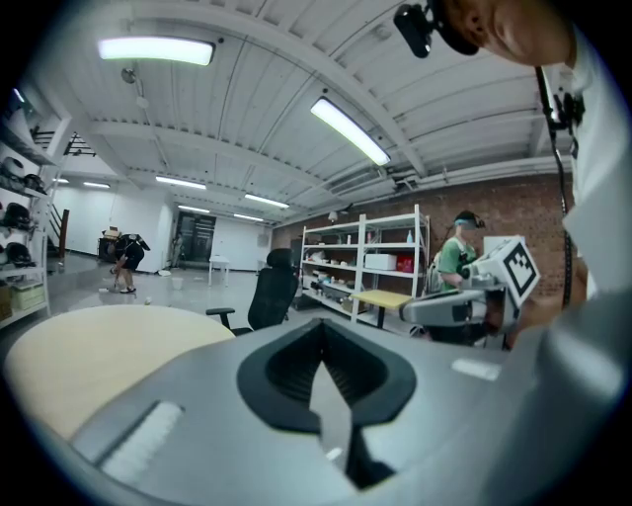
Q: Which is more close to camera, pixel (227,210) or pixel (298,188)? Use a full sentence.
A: Between pixel (298,188) and pixel (227,210), the nearer to the camera turns out to be pixel (298,188).
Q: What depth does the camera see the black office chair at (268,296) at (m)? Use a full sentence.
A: The depth of the black office chair at (268,296) is 1.07 metres.
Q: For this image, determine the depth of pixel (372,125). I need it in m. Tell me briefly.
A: The distance between the lens and pixel (372,125) is 1.51 metres.
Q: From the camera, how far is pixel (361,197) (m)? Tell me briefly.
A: Pixel (361,197) is at a depth of 3.11 metres.
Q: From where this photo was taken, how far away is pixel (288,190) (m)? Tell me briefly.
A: Pixel (288,190) appears at a camera distance of 3.76 metres.
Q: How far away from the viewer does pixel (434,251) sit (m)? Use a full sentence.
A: In this image, the depth of pixel (434,251) is roughly 2.02 metres.
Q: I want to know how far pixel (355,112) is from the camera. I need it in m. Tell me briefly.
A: The picture puts pixel (355,112) at a depth of 1.35 metres.
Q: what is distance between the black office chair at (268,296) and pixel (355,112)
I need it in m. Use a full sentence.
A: The black office chair at (268,296) and pixel (355,112) are 2.12 metres apart.
